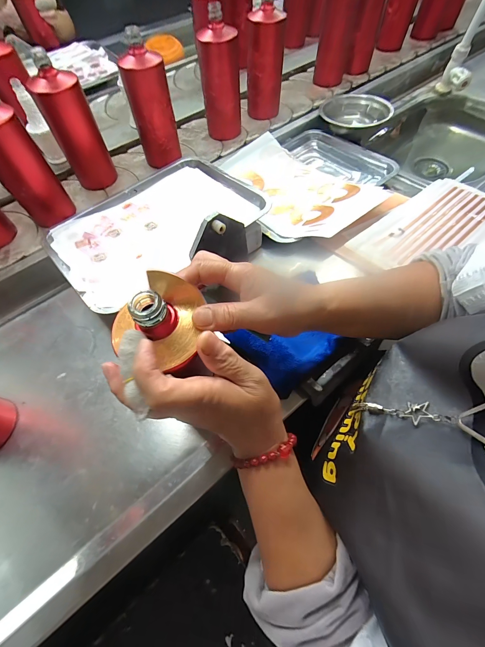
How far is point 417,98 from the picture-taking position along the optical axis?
0.778 m

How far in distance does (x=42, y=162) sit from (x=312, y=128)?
0.584 metres

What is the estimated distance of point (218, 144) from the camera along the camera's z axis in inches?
26.80

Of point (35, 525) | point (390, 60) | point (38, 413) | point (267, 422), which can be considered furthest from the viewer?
point (390, 60)

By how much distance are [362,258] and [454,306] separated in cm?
21.7

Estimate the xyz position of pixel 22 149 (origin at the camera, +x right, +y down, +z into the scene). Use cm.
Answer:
(-36.1, -28.5, 45.5)

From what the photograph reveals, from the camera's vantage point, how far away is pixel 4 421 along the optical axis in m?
0.372

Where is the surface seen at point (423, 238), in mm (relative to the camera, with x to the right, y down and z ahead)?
(312, -147, 488)

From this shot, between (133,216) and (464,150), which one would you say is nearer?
(133,216)

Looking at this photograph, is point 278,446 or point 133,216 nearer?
point 278,446

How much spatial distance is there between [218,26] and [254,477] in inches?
30.80

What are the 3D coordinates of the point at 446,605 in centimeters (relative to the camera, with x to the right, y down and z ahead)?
(10.5, 14.6, 14.2)

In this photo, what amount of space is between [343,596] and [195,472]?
0.586 ft

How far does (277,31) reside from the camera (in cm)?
63.4

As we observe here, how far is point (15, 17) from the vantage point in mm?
942

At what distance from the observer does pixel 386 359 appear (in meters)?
0.247

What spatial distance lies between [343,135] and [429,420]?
690 millimetres

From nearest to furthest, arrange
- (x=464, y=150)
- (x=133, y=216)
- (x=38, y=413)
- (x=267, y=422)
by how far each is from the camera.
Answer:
1. (x=267, y=422)
2. (x=38, y=413)
3. (x=133, y=216)
4. (x=464, y=150)

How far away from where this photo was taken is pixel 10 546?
12.00 inches

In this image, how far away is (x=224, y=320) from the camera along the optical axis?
0.221 meters

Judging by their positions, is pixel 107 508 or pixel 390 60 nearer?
pixel 107 508

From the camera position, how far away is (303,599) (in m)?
0.202

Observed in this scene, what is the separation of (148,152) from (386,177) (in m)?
0.515
